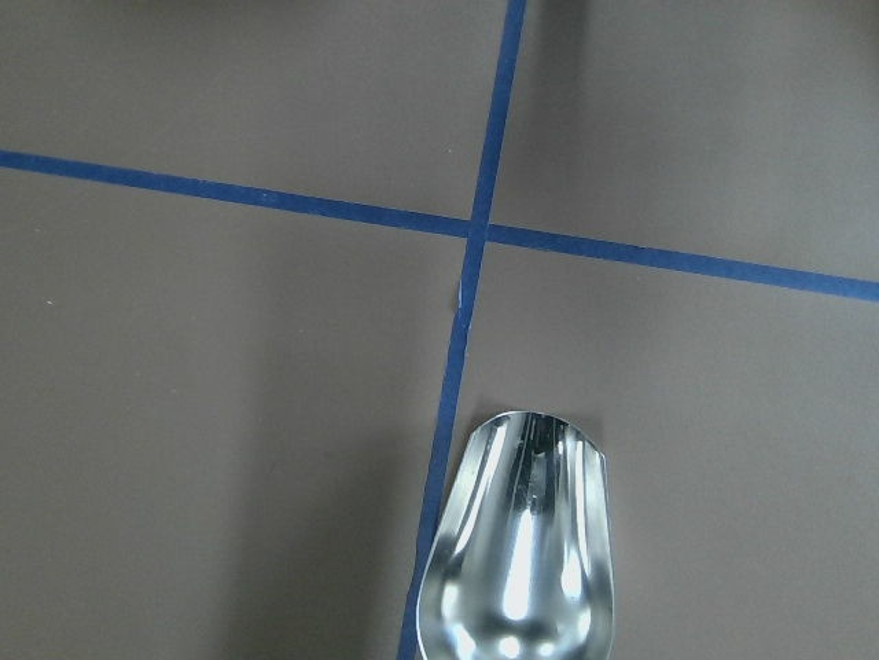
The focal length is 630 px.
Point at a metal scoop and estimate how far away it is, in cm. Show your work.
Pixel: (517, 585)
Endpoints: (437, 535), (609, 535)
Apparent size = 609 − 437 = 172 px
Actual size ≈ 9.0 cm
Depth = focal length × actual size ÷ apparent size = 630 × 9.0 ÷ 172 = 33.0 cm
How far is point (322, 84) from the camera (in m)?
0.359
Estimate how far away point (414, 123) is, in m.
0.355
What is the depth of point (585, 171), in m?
0.348
